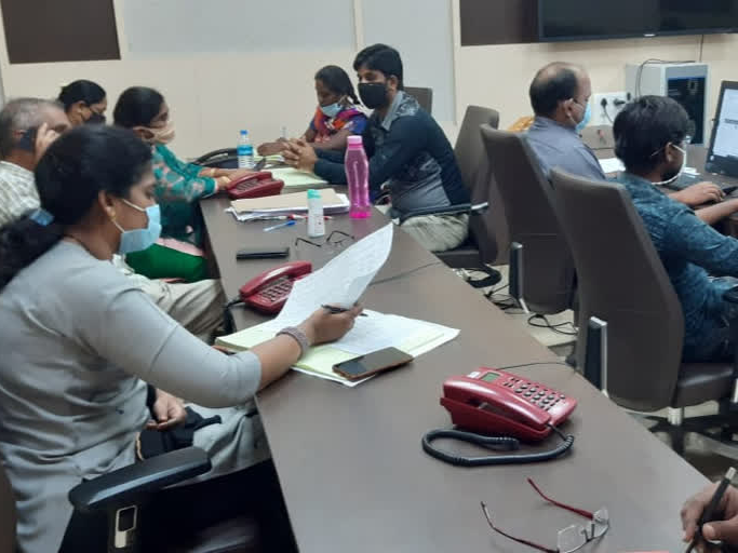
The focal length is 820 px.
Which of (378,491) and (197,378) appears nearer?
(378,491)

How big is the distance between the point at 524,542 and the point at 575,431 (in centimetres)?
32

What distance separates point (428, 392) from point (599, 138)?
3044mm

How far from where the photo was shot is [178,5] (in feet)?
15.4

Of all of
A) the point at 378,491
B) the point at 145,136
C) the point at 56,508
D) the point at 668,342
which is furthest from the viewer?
the point at 145,136

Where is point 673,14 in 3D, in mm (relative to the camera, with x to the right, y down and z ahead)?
(2032, -1747, 5478)

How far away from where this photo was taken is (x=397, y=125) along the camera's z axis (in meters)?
3.33

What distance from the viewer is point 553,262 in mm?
2909

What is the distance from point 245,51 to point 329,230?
251cm

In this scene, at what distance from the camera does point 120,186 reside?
155cm

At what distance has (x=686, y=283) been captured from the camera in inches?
85.6

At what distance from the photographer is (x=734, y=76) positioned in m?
5.81

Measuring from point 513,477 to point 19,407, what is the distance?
2.90ft

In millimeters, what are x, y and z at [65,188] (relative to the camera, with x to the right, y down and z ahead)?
(-555, -161, 1511)

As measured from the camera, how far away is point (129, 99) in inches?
121

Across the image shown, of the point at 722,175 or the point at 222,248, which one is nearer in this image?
the point at 222,248

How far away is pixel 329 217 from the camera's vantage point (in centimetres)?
289

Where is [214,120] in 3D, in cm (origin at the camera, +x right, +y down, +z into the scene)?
(-91, -92, 487)

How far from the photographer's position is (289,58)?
4898 millimetres

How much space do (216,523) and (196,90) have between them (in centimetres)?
365

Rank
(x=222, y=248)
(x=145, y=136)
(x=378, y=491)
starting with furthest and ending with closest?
1. (x=145, y=136)
2. (x=222, y=248)
3. (x=378, y=491)

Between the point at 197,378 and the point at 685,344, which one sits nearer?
the point at 197,378

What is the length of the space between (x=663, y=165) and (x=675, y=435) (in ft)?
2.86
